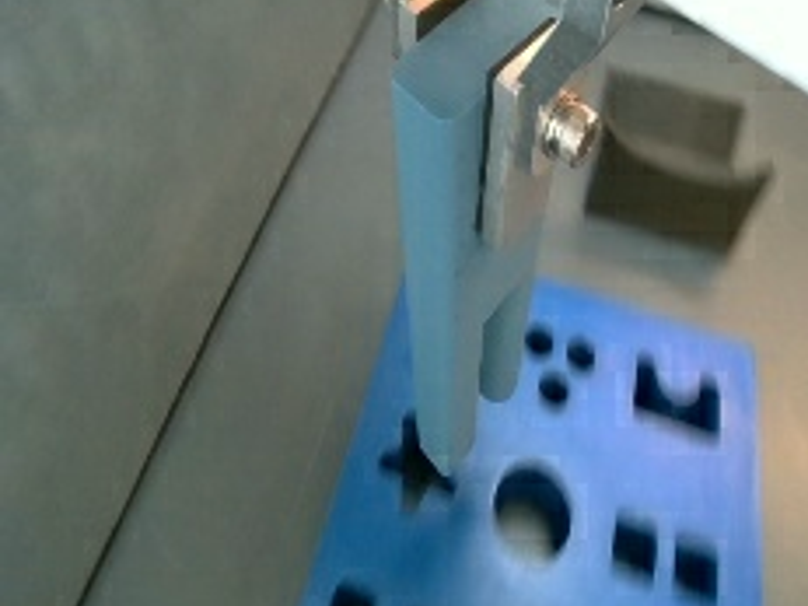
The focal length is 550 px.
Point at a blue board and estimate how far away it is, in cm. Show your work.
Pixel: (631, 604)
Edges: (334, 509), (757, 509)
Apparent size = 757 - 334 = 423 px
Physical size ~ 23.4 cm
Distance = focal length * physical size / apparent size = 550 * 23.4 / 423 = 30.4 cm
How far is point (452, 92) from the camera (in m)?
0.115
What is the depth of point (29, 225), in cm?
32.4
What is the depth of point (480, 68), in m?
0.119
